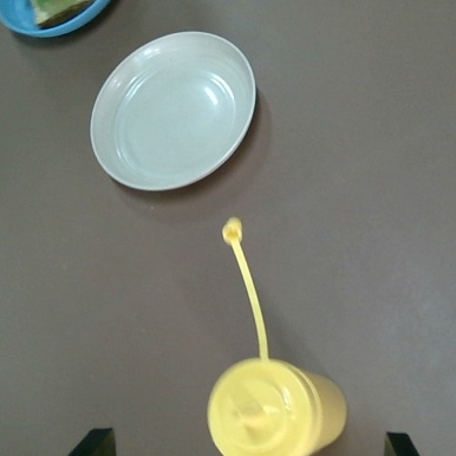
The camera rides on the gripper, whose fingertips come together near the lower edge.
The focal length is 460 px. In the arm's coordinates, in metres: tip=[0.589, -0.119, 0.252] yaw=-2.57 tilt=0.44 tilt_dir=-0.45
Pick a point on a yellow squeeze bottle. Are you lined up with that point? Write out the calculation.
Yellow squeeze bottle: at (274, 412)
Spot straight below the gripper: (301, 426)
Offset right in the image ≈ -0.013 m
Offset up in the image ≈ 0.008 m
Image right, in the arm's axes = (cos(yaw), sin(yaw)) = (cos(-2.57), sin(-2.57)) = (-0.841, -0.541)
Image up, in the arm's axes = (-sin(yaw), cos(yaw)) = (0.541, -0.841)
Move = offset right × image right + offset up × image up = -0.013 × (-0.841, -0.541) + 0.008 × (0.541, -0.841) = (0.015, 0.000) m
Goal = tip + move = (0.589, -0.119) + (0.015, 0.000) = (0.604, -0.119) m
Distance to move = √(0.015² + 0.000²) = 0.015 m
Lined up (within 0.02 m)? 0.015 < 0.02, so yes
